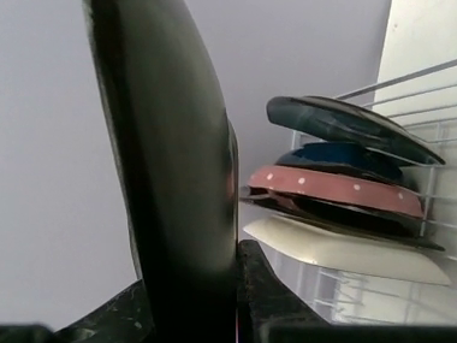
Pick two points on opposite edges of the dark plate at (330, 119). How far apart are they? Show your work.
Real size ≈ 17.5 cm
Edge pixels: (271, 100), (440, 156)
Apparent size = √((440 - 271)² + (156 - 100)²) = 178 px
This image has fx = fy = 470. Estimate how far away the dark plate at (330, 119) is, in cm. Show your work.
Distance from the camera = focal length · real size / apparent size = 470 · 17.5 / 178 = 46.2 cm
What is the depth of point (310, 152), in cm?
51.3
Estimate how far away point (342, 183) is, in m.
0.447
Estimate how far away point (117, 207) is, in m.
0.596
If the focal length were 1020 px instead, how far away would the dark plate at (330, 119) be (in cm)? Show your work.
Distance from the camera = focal length · real size / apparent size = 1020 · 17.5 / 178 = 100.3 cm
